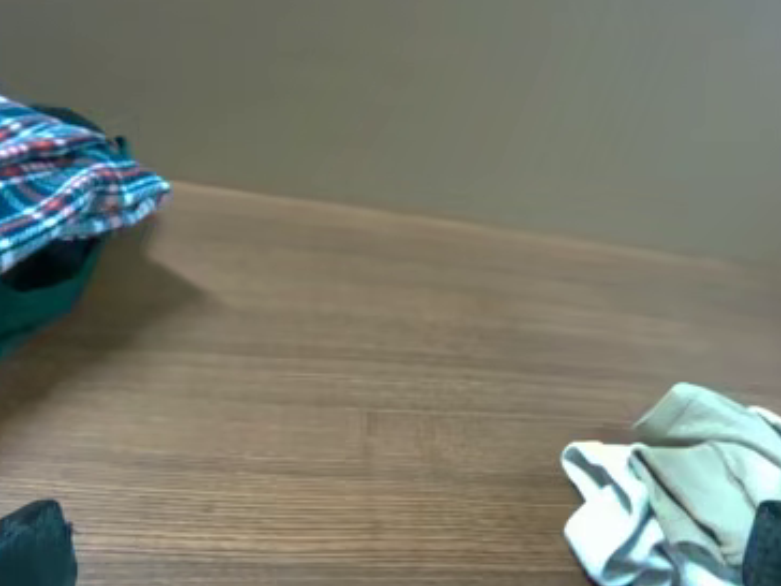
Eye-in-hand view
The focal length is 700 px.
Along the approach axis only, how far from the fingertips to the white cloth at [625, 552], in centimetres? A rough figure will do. 16 cm
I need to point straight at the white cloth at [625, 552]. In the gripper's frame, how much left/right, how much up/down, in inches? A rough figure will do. 4 in to the right, 7 in down
